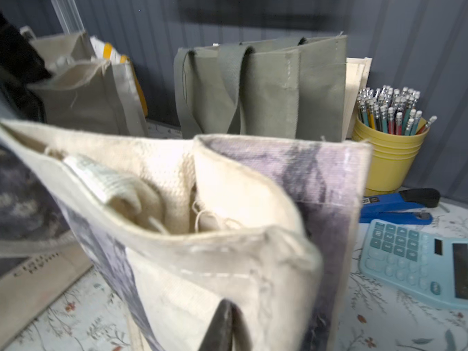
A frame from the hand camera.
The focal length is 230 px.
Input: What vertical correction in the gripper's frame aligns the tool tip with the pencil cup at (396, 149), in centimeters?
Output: down 4.6 centimeters
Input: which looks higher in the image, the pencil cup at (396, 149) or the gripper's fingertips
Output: the pencil cup at (396, 149)
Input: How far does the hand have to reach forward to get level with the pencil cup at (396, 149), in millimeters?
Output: 307 millimeters
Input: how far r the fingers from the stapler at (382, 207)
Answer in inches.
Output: 16.2 inches
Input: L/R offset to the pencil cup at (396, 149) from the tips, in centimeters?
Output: right 24.0 centimeters
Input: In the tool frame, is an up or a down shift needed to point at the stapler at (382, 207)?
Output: down
